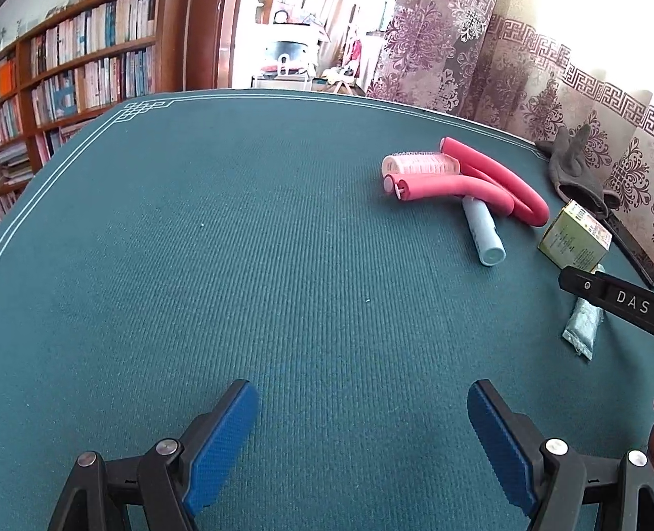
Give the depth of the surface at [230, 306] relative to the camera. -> 151 millimeters
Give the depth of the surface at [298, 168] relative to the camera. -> 248 millimeters
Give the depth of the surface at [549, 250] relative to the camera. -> 213 millimeters
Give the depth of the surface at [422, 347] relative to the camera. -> 146 millimeters
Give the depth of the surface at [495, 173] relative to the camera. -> 235 millimeters
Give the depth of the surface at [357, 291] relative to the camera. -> 167 millimeters
